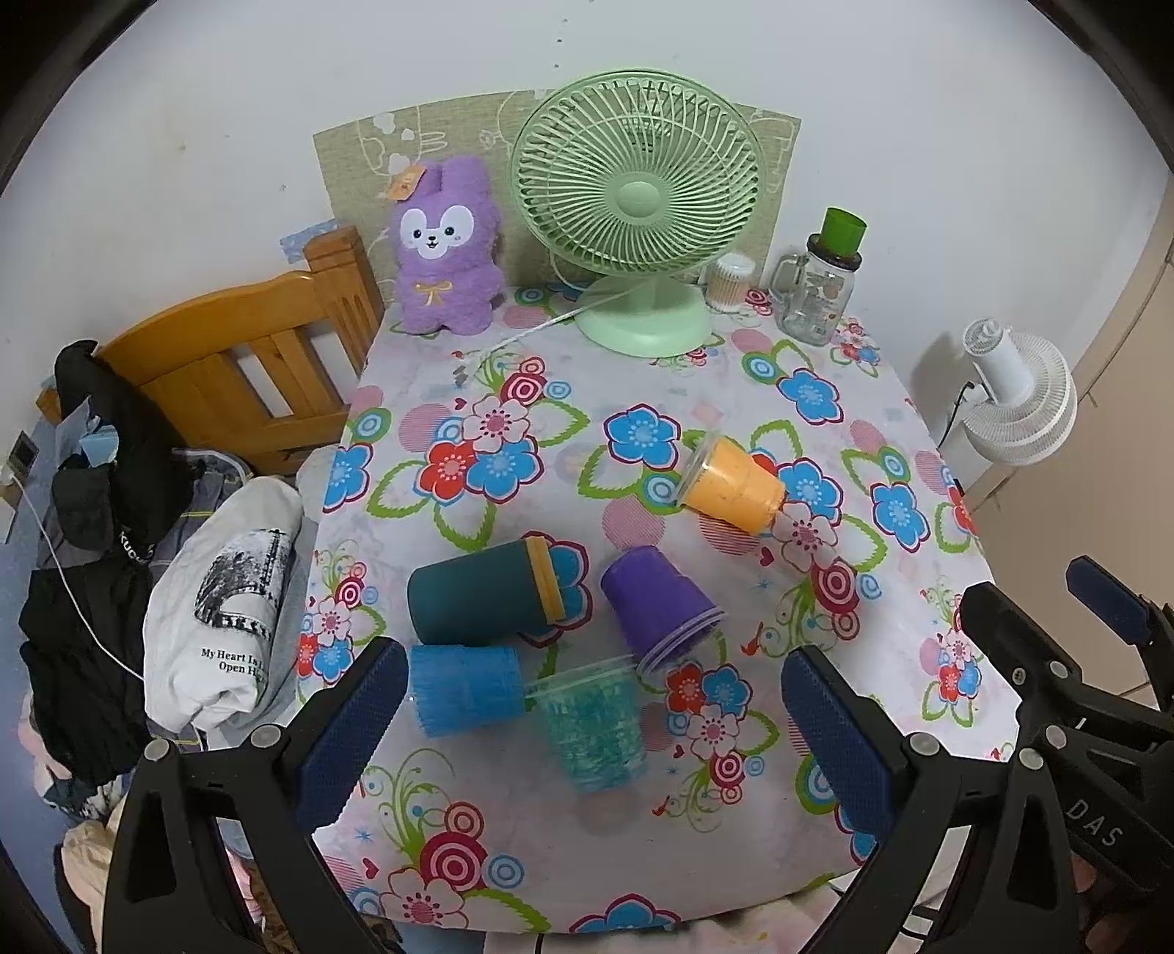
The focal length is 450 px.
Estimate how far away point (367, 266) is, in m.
0.489
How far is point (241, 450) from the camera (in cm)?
70.4
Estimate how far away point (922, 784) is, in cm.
5.1
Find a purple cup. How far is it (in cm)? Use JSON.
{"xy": [662, 610], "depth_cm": 28.3}
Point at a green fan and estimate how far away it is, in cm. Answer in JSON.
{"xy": [633, 170], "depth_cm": 27.2}
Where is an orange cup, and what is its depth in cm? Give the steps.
Position in the image: (723, 485)
Edge pixels: (716, 517), (750, 456)
Apparent size = √((750 - 716)² + (517 - 456)²) = 70 px
Real size ≈ 5.7 cm
Distance = focal length · real size / apparent size = 450 · 5.7 / 70 = 36.6 cm
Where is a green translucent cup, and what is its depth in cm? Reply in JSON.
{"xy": [588, 707], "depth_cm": 25.1}
